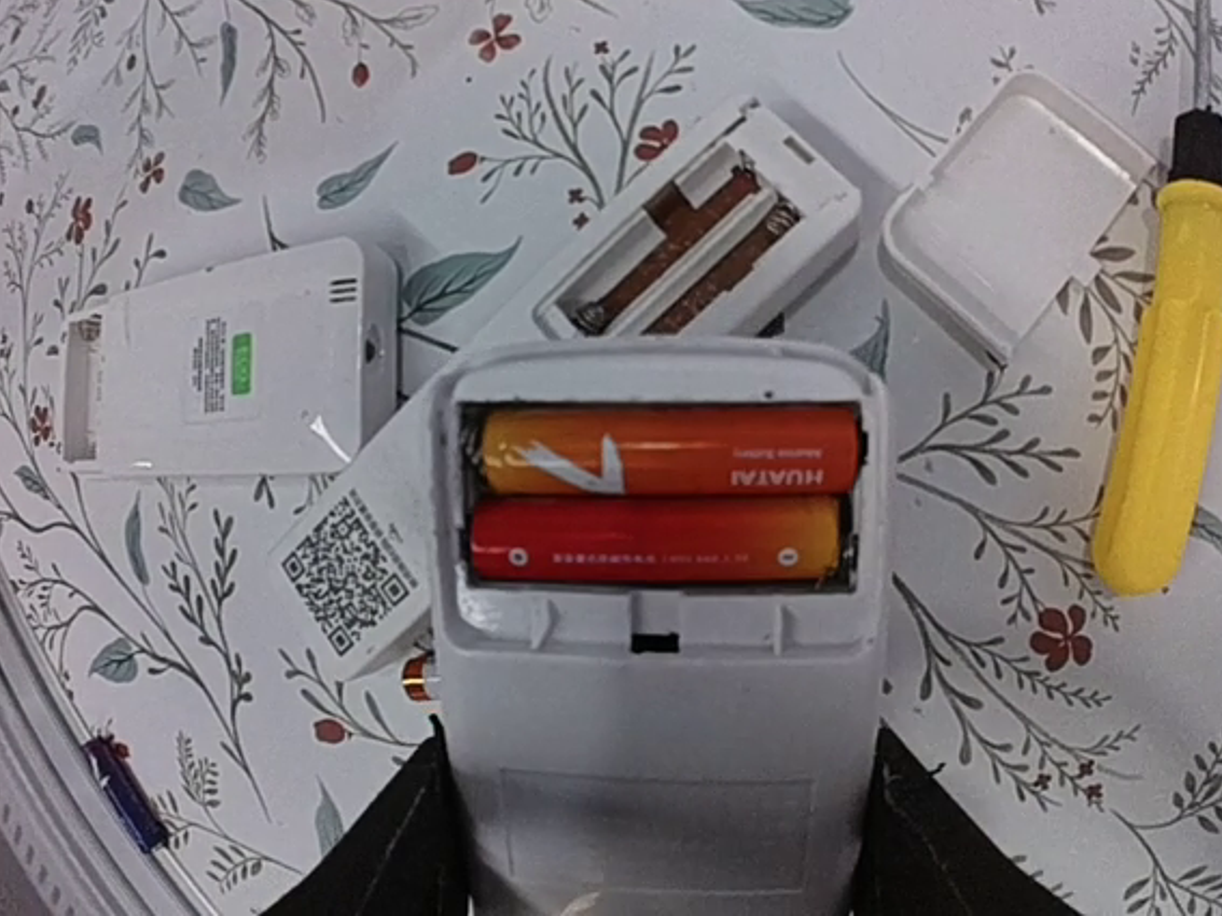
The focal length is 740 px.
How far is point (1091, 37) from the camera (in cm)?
13.5
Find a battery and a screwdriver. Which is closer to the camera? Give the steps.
Battery: pixel (544, 451), depth ≈ 8.1 cm
Screwdriver: pixel (1179, 354), depth ≈ 11.3 cm
Comparison: 8.1 < 11.3
Answer: battery
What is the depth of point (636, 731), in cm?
7.8
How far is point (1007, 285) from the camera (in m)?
0.14
